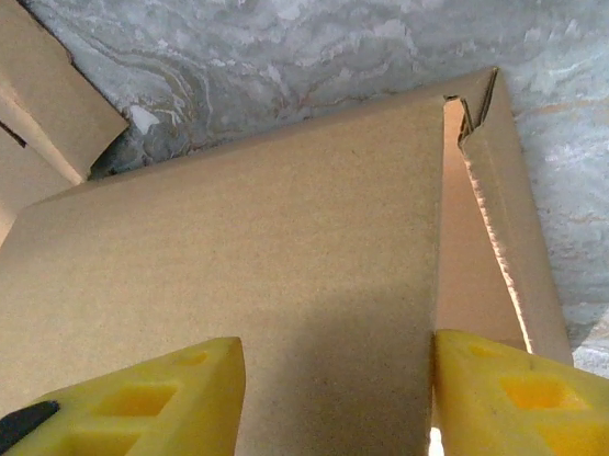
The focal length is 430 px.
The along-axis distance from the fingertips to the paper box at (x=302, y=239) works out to 1.6 in.
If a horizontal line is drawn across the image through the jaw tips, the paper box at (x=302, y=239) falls above it.
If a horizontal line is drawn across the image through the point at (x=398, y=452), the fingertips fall above it.
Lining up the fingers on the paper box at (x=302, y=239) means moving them 0.4 in to the left and 0.2 in up.
